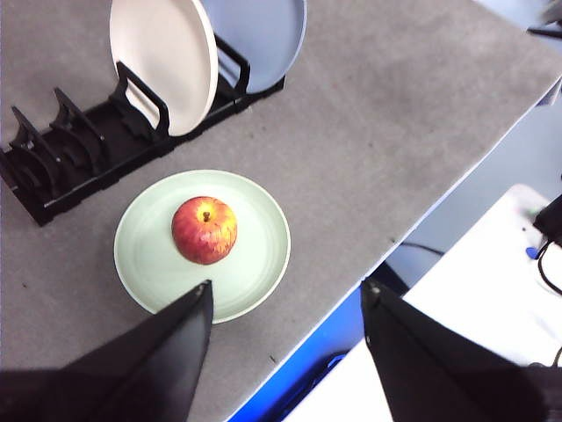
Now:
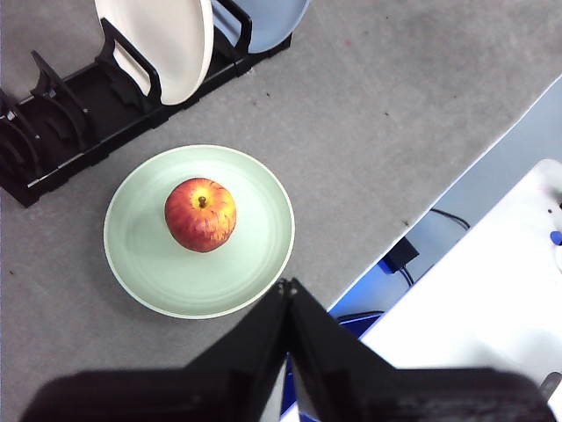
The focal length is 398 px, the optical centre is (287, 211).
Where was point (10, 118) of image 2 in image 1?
[29, 147]
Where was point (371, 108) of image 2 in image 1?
[357, 140]
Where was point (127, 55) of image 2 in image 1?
[139, 93]
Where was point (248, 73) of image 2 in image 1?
[245, 111]
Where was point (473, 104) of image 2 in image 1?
[448, 137]
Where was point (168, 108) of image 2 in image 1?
[174, 139]
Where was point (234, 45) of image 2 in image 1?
[233, 86]
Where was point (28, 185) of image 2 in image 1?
[45, 206]
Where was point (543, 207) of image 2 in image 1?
[518, 226]
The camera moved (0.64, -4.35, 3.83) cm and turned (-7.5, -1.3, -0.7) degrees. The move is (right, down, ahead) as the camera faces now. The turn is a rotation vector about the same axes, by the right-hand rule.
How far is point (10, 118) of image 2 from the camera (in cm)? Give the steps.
Same point in image 1: (29, 147)
Lens distortion: small
With the camera's turn undone = (29, 147) rotated by (7.5, 1.3, 0.7) degrees = (35, 90)
Disparity in y = 90 - 118 = -28 px
Pixels from centre = 90 - 211 = -121 px
Depth = (focal length * move down - pixels from centre * move ahead) / disparity = (398 * (-4.35) - (-121) * 3.83) / (-28) = (-1731.3 - (-463.43)) / (-28) = -1267.87 / (-28) = 45.3 cm
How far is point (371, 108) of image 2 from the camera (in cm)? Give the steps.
Same point in image 1: (357, 140)
Lens distortion: small
With the camera's turn undone = (357, 140) rotated by (7.5, 1.3, 0.7) degrees = (370, 85)
Disparity in y = 85 - 108 = -23 px
Pixels from centre = 85 - 211 = -126 px
Depth = (focal length * move down - pixels from centre * move ahead) / disparity = (398 * (-4.35) - (-126) * 3.83) / (-23) = (-1731.3 - (-482.58)) / (-23) = -1248.72 / (-23) = 54.3 cm
